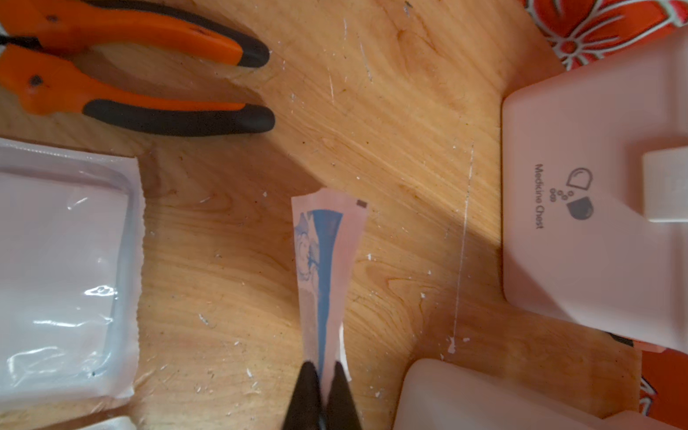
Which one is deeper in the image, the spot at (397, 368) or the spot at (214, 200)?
The spot at (397, 368).
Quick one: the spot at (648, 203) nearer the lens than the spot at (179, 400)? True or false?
False.
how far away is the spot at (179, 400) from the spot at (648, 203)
Approximately 31 centimeters.
